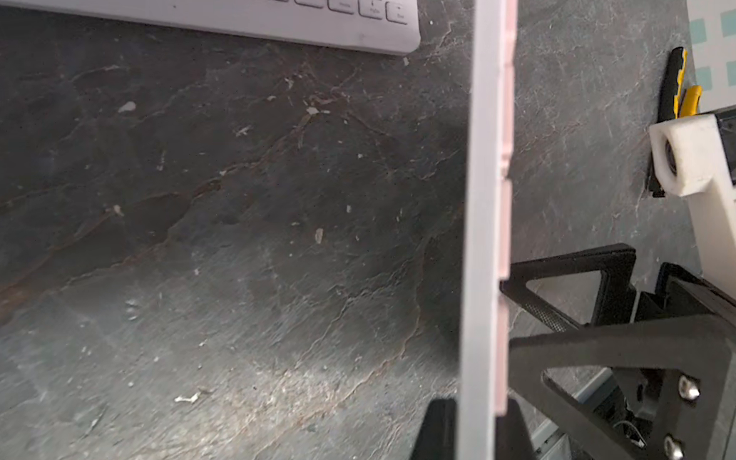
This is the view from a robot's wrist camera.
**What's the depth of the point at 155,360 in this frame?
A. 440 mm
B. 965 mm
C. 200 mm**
C

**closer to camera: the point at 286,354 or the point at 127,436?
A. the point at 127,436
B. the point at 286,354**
A

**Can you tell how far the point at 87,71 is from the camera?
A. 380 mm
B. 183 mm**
B

